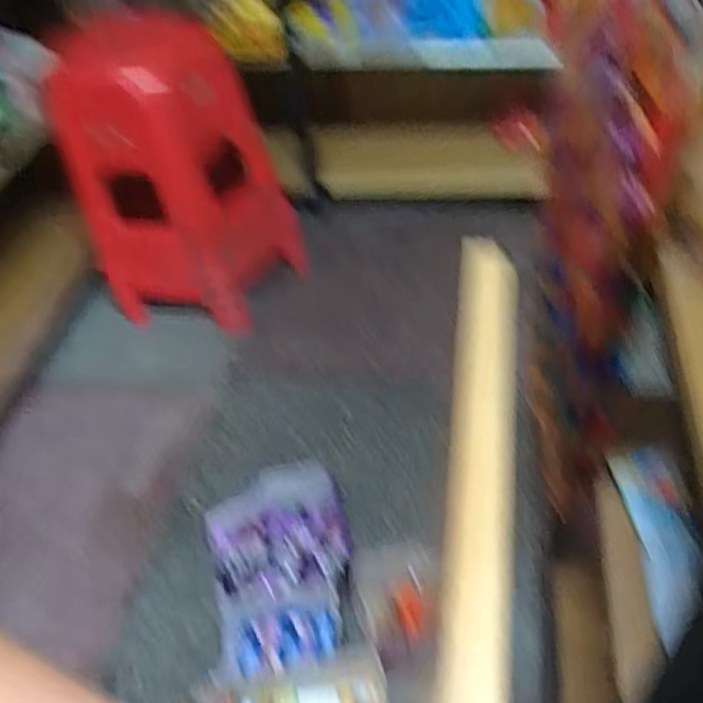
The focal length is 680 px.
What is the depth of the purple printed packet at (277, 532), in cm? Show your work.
Endpoints: (209, 547), (346, 520)
Real size ≈ 23.8 cm
Apparent size = √((346 − 209)² + (547 − 520)²) = 140 px
Distance = focal length × real size ÷ apparent size = 680 × 23.8 ÷ 140 = 115.6 cm
